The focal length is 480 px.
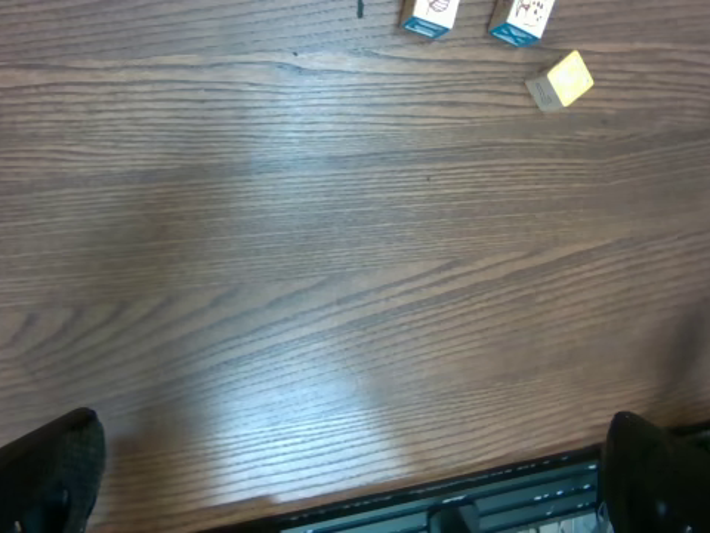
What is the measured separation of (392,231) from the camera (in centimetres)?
38.2

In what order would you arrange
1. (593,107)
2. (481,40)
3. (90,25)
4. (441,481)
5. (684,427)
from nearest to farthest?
(90,25), (481,40), (593,107), (441,481), (684,427)

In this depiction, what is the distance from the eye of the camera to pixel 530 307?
426mm

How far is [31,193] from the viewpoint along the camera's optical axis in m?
0.317

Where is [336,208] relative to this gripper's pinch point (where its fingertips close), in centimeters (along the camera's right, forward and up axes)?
(-1.2, 27.2, 7.8)

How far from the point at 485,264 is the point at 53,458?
0.368 m

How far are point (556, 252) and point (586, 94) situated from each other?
0.434 feet

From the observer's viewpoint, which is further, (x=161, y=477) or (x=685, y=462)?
(x=161, y=477)

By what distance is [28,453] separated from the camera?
7.3 cm

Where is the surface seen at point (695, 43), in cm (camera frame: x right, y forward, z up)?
(28.9, 40.8, 18.9)

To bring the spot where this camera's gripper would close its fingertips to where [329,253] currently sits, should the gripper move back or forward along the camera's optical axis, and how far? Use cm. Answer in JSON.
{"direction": "forward", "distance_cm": 27.9}

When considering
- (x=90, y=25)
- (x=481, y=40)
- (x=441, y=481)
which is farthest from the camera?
(x=441, y=481)

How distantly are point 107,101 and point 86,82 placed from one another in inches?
0.65

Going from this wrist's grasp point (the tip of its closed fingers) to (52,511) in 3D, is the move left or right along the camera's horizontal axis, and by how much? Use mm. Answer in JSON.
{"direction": "left", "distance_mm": 48}

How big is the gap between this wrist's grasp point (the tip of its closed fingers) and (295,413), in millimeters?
317

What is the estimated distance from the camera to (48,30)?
0.984 feet

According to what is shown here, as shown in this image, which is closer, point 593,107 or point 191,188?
point 191,188

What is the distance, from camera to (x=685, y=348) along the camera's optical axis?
47.6cm

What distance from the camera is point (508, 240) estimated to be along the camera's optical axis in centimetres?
40.7

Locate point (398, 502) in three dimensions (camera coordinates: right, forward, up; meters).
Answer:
(0.039, 0.425, -0.210)

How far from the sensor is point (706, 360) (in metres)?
0.486

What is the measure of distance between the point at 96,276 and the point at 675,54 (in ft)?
1.624

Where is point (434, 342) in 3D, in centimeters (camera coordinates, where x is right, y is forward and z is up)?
(6.7, 41.1, -6.5)

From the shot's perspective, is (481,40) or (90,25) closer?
(90,25)

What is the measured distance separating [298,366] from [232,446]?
0.278ft

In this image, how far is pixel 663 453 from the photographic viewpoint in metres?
0.075

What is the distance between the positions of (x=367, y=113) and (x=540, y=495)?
38.3cm
